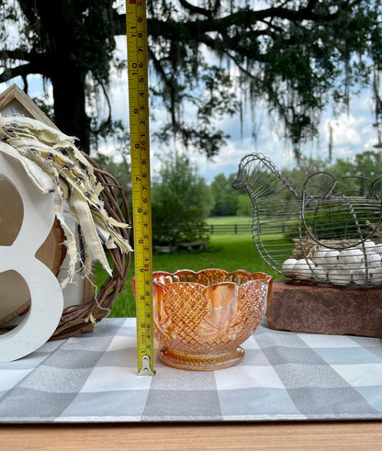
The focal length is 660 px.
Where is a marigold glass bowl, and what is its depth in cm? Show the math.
Location: (207, 315)
Opposite edges: (156, 339), (270, 286)
Size in pixels = √((270 − 156)² + (339 − 286)²) = 126 px
Actual size ≈ 11.9 cm
Depth = focal length × actual size / size in pixels = 660 × 11.9 / 126 = 62.3 cm
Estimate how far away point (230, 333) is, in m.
0.63
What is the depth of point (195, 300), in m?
0.62
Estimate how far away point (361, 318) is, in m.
0.72
